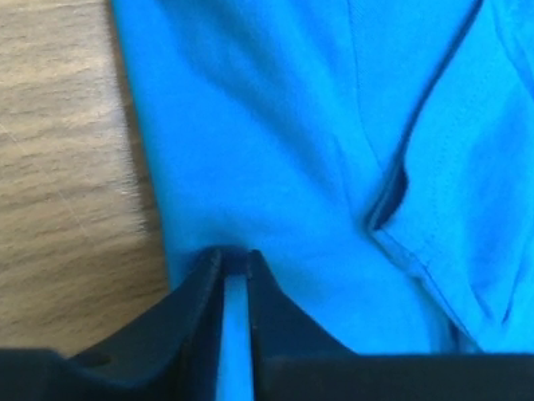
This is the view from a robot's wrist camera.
Operator: With 2.2 cm more along my pointing direction, would I still be short of the cloth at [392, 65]?
Robot: Yes
Operator: lateral offset of the cloth from the gripper fingers in cm? Tell me briefly.
Robot: That's 5.0 cm to the right.
